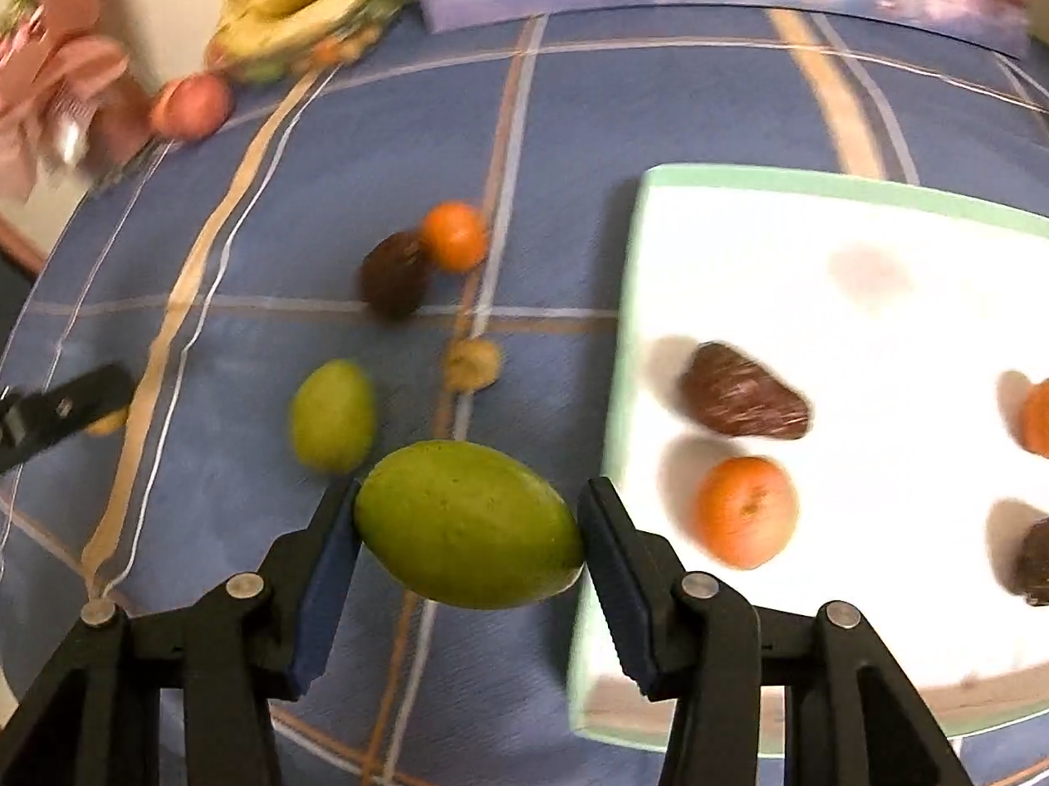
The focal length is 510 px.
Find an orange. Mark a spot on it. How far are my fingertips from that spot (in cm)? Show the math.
Where the fingertips would meet: at (470, 497), depth ~ 12.9 cm
Orange: at (452, 227), depth ~ 23.3 cm
Forward = object depth - fingertip depth = 23.3 - 12.9 = 10.4 cm
Right of the fingertips ~ -0.7 cm
Down from the fingertips ~ -9.7 cm
Distance = sqrt(forward**2 + right**2 + down**2) = sqrt(10.4**2 + (-0.7)**2 + (-9.7)**2) = 14.2 cm
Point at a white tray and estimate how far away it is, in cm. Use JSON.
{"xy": [904, 344], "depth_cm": 16.1}
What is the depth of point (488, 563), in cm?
9.4
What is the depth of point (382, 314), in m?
0.241
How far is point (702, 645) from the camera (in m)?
0.061
